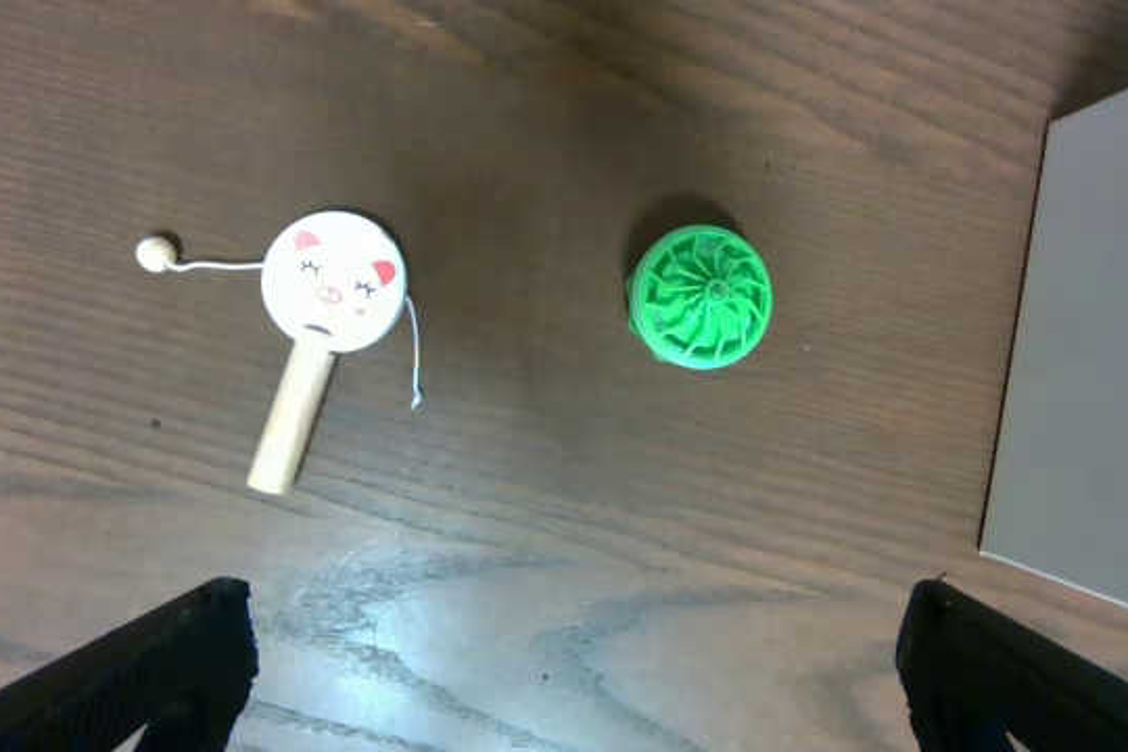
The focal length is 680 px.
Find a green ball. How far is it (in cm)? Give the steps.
Position in the image: (700, 291)
Edge pixels: (629, 298), (773, 298)
Size in the image = 773 - 629 = 144 px
Actual size ≈ 5.2 cm
Depth = focal length · actual size / size in the image = 680 · 5.2 / 144 = 24.6 cm
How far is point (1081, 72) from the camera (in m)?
0.29
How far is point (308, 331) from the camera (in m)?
0.24
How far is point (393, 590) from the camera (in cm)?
25.4
